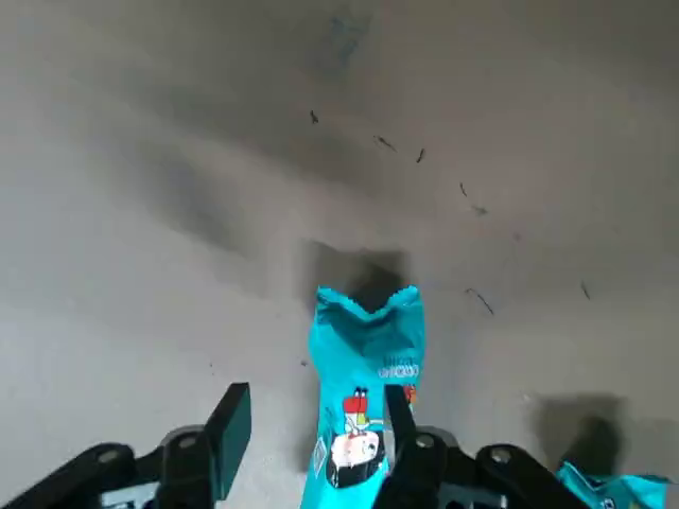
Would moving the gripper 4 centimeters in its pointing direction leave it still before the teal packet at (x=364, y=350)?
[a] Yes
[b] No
b
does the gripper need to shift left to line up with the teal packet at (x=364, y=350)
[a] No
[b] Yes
a
